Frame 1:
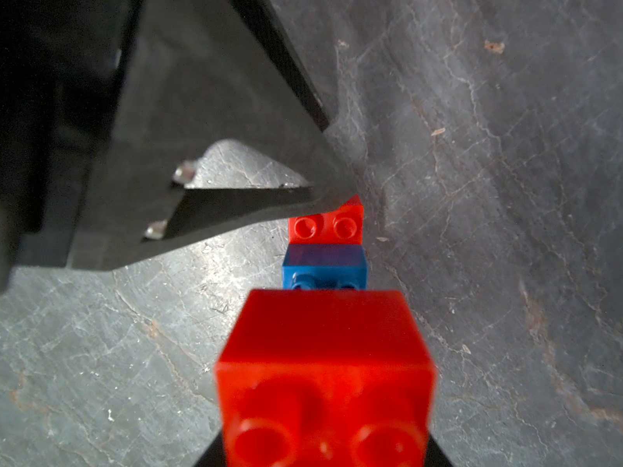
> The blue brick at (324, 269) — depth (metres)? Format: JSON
{"answer_m": 0.097}
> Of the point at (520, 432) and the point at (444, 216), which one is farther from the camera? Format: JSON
{"answer": "point at (520, 432)"}
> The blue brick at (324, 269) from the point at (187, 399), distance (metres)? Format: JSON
{"answer_m": 0.131}
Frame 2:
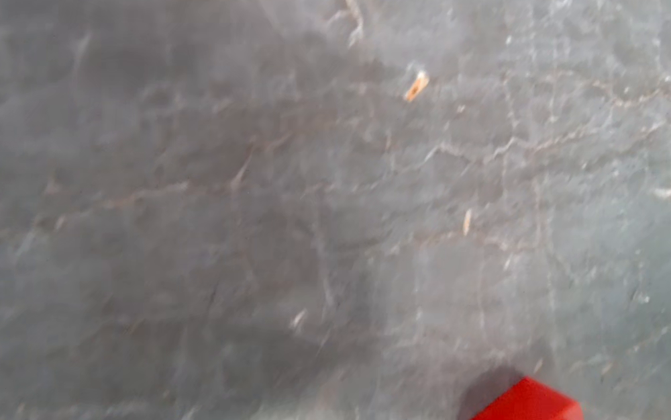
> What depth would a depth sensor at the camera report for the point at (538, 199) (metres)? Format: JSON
{"answer_m": 0.145}
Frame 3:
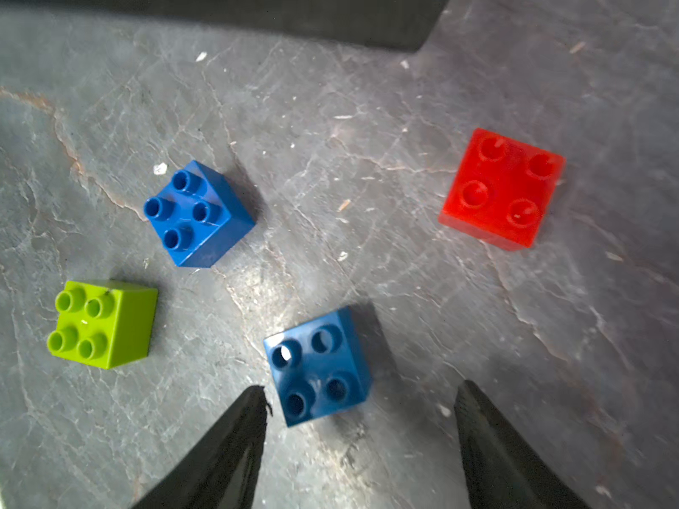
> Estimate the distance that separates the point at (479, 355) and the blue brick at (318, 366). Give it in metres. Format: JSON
{"answer_m": 0.063}
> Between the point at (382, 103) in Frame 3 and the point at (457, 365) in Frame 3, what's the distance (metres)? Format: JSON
{"answer_m": 0.110}
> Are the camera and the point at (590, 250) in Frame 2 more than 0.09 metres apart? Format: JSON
{"answer": true}
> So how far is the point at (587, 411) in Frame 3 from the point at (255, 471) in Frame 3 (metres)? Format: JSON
{"answer_m": 0.118}
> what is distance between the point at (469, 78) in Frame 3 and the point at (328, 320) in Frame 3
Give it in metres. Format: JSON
{"answer_m": 0.113}
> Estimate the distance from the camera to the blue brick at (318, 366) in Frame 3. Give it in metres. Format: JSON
{"answer_m": 0.106}
